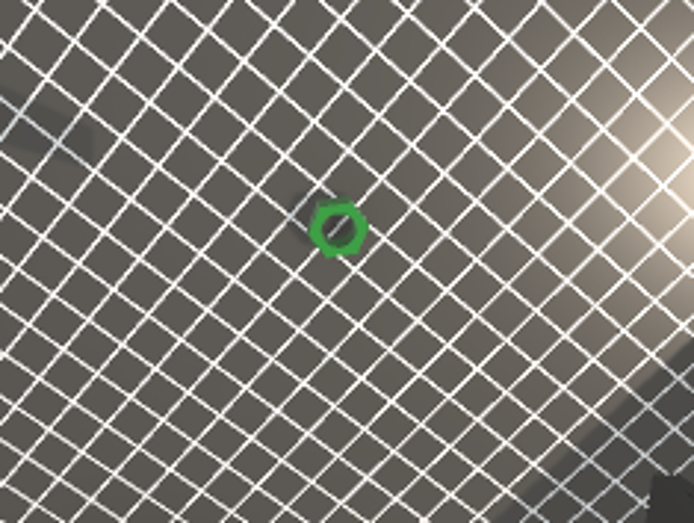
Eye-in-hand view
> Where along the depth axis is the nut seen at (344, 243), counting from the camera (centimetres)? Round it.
around 22 centimetres
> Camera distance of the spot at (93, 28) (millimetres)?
around 195 millimetres
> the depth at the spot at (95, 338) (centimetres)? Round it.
around 23 centimetres
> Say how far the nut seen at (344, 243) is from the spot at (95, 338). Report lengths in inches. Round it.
around 3 inches
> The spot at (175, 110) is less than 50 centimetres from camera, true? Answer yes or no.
yes
